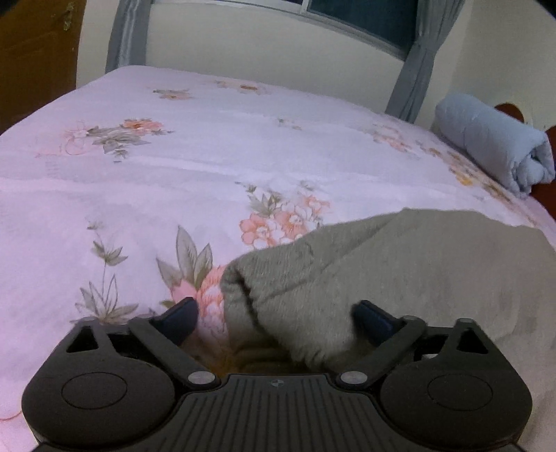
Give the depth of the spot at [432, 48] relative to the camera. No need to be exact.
111 centimeters
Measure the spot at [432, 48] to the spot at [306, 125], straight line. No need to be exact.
156 centimeters
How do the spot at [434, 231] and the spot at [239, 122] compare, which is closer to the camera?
the spot at [434, 231]
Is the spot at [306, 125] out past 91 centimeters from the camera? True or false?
false
